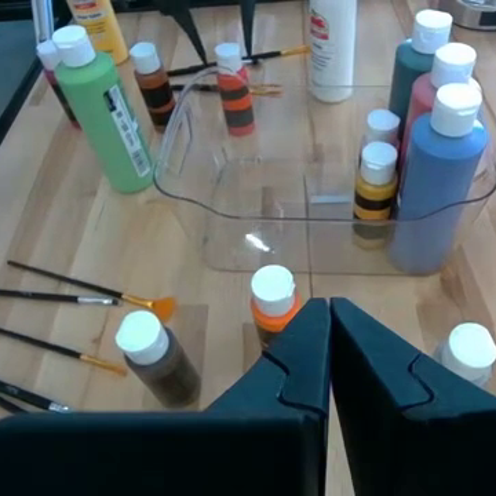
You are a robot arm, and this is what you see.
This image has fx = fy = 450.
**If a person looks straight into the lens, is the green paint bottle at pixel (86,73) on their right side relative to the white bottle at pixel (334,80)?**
Yes

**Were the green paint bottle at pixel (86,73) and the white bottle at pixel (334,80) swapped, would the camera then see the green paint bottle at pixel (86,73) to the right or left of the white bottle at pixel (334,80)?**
Right

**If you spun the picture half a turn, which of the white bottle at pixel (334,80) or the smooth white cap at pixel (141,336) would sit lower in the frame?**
The white bottle

